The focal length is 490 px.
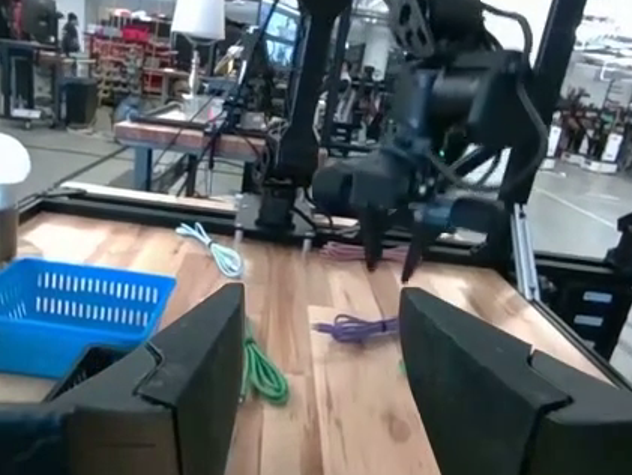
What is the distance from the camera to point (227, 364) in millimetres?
84

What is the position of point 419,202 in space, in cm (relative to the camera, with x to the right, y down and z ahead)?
(9.3, -3.2, 44.7)

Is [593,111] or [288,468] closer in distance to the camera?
[288,468]

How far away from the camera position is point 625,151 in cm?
467.4

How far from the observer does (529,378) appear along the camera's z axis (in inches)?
2.66

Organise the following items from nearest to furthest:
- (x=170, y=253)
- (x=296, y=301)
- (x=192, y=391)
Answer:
(x=192, y=391) → (x=296, y=301) → (x=170, y=253)

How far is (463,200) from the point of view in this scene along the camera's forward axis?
44.2cm

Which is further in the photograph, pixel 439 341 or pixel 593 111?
pixel 593 111

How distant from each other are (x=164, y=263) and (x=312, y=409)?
0.32 m

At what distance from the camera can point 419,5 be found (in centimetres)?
43.1

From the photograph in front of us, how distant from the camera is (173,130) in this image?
6.237ft

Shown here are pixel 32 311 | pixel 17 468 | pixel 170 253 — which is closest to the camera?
pixel 17 468

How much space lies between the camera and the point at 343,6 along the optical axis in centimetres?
64.8

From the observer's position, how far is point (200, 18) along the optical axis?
7.681ft

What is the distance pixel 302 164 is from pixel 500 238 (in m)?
0.35

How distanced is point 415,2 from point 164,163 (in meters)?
1.78

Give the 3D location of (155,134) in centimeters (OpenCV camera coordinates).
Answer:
(-62.3, -39.8, 183.5)

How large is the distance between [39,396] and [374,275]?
18.26 inches

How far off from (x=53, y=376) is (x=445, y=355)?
0.39m

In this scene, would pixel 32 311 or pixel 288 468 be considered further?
pixel 32 311

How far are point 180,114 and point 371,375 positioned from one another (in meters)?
1.87

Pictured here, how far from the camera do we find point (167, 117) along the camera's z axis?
6.656 feet

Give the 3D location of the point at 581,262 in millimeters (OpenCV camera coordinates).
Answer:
(462, 43, 881)
